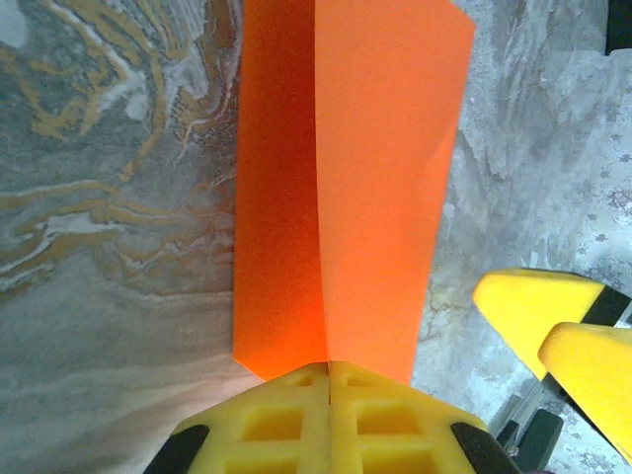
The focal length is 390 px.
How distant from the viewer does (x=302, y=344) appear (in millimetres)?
90

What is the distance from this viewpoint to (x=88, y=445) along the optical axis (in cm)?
7.4

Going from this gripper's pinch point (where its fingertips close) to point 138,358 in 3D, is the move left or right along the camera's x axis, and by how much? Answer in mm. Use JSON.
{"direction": "left", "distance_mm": 38}

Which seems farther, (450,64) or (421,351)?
(421,351)

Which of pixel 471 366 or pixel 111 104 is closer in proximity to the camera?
pixel 111 104

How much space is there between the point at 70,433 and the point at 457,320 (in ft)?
0.626

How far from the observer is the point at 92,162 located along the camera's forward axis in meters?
0.062

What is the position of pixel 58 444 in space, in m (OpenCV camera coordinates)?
(-0.048, 0.038, 0.070)

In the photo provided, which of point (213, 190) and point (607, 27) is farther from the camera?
point (607, 27)

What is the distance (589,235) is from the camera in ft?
1.877

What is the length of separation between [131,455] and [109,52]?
79 mm

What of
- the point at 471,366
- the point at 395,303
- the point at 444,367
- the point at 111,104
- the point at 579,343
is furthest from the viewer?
the point at 471,366

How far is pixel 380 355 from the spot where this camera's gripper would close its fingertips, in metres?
0.060

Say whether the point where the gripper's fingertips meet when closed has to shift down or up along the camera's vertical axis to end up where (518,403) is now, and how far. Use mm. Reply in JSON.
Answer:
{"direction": "down", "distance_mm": 167}

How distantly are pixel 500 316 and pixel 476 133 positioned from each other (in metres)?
0.091

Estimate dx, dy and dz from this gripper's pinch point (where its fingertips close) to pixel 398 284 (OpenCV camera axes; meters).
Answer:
(0.028, -0.017, 0.053)

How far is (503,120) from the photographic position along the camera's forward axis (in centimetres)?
19.0

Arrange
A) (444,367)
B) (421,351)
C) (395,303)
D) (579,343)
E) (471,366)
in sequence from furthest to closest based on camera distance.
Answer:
1. (471,366)
2. (444,367)
3. (421,351)
4. (395,303)
5. (579,343)

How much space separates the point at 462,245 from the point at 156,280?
15.5cm

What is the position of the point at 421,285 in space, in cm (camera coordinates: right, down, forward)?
(4.3, 2.0, 16.4)

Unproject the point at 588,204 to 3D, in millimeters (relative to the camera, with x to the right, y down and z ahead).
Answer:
(326, -40, 468)

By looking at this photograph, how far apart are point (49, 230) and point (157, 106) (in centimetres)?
2.7

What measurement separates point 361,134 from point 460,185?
8.3cm

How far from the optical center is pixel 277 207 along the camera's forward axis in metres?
0.084

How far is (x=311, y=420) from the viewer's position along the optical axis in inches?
2.54

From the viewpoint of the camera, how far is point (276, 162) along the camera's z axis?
82mm

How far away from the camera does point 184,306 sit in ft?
0.269
